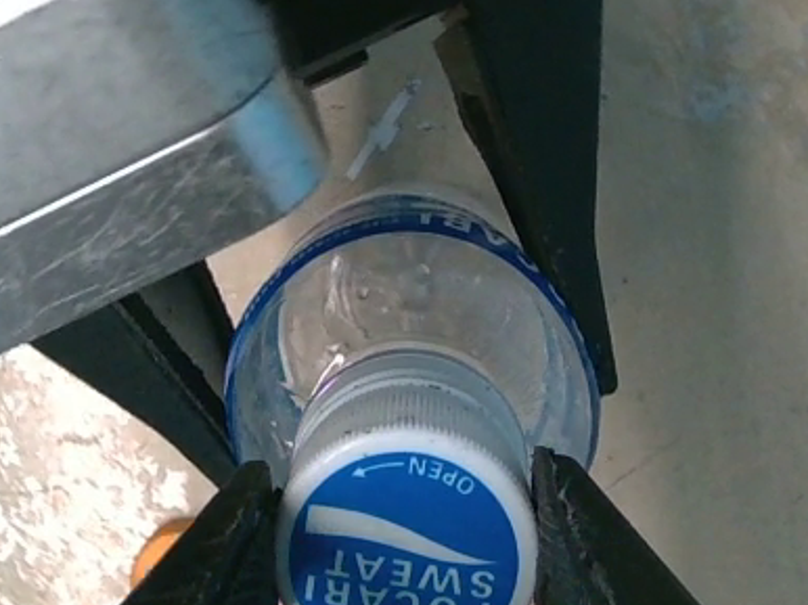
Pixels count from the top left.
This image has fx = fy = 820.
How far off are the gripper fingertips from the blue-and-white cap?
The gap between the jaw tips and the blue-and-white cap is about 0.4 in.

